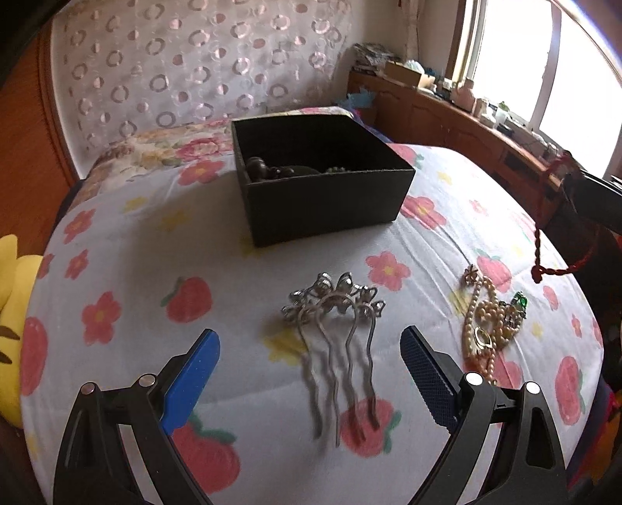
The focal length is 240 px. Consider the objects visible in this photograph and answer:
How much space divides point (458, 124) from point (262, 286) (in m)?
1.495

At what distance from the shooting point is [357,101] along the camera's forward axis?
1.463 metres

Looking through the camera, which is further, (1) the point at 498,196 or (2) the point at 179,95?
(2) the point at 179,95

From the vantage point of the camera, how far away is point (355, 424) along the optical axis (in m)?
0.106

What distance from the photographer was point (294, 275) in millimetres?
162

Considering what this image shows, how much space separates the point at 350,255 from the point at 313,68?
81.54 inches

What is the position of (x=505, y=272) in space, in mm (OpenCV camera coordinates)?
(198, 9, 183)

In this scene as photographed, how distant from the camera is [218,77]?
129.1cm

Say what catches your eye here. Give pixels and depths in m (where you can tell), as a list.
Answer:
- open black square cardboard box (323, 194): 0.153 m
- white strawberry-and-flower bedsheet (156, 241): 0.171 m
- yellow plush toy (14, 295)

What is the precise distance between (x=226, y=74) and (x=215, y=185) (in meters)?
1.812

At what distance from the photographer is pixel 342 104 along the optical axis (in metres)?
1.510

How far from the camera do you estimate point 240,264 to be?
0.164m

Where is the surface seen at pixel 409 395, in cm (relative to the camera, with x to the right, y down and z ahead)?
(5.8, 7.7, 11.6)

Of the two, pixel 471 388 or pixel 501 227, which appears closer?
pixel 471 388

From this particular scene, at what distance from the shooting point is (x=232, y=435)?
3.79 inches

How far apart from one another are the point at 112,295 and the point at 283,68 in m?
2.039

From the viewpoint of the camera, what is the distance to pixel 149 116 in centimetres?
125.6

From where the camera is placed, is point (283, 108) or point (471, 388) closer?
point (471, 388)
